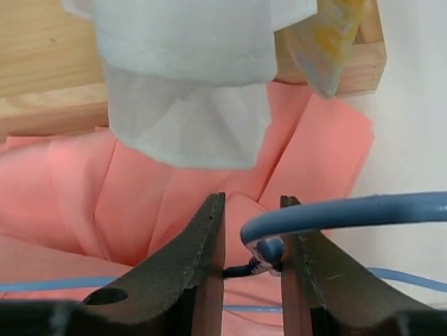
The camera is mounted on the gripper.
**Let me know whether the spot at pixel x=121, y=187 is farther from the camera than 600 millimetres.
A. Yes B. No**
B. No

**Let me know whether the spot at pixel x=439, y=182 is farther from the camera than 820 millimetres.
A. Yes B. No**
B. No

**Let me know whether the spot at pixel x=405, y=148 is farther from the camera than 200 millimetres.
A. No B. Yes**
B. Yes

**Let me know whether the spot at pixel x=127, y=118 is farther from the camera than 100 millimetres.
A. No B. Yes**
B. Yes

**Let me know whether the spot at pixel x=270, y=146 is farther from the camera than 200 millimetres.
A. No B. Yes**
B. Yes

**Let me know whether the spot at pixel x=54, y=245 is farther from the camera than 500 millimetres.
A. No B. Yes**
A. No

